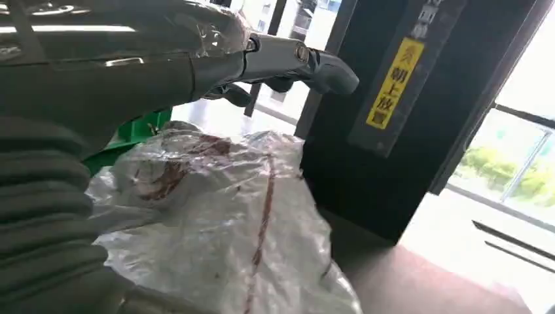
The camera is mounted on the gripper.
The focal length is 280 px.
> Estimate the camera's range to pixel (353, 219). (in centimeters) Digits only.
29.0
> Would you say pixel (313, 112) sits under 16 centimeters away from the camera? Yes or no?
no
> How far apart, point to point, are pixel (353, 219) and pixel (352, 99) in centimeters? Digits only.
12.2
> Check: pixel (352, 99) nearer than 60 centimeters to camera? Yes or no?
yes
